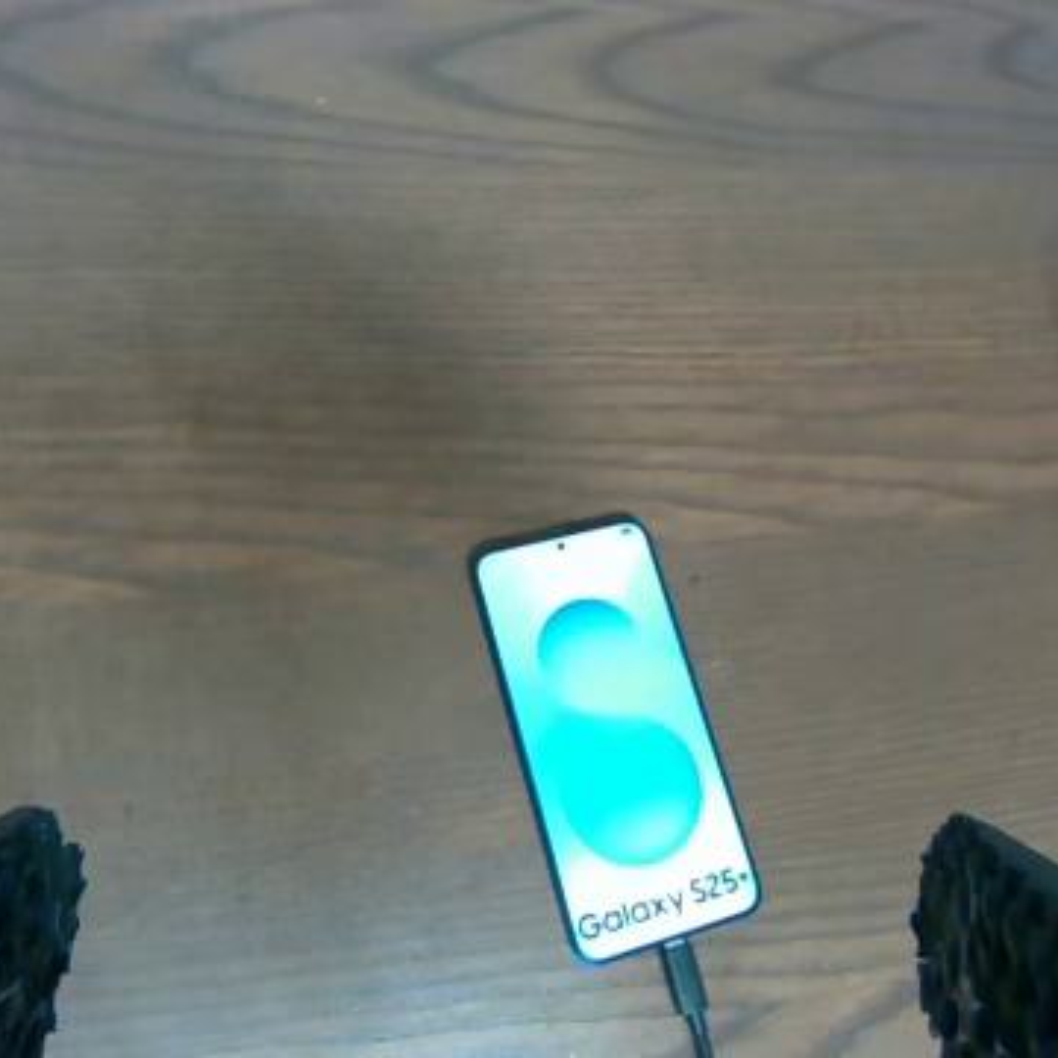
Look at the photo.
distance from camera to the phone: 360 millimeters.
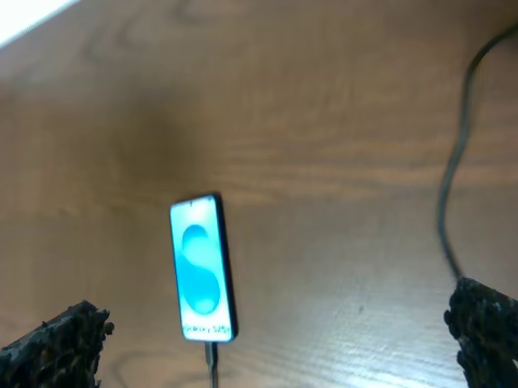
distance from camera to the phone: 399 millimeters.
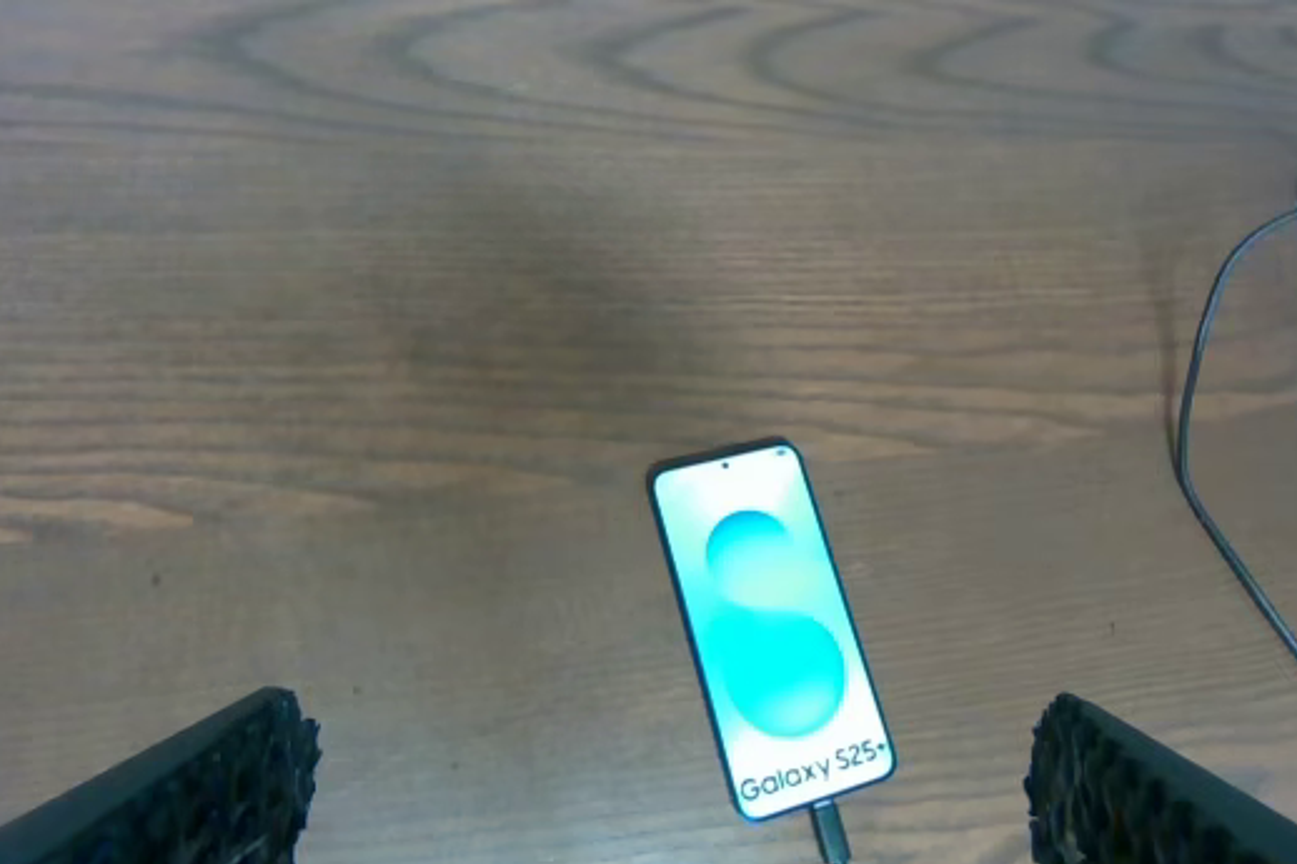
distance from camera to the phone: 364 millimeters.
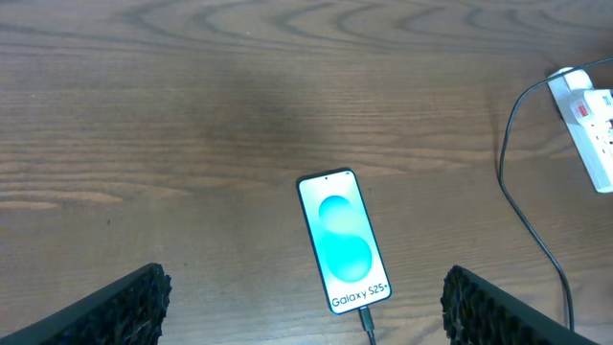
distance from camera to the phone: 362 millimeters.
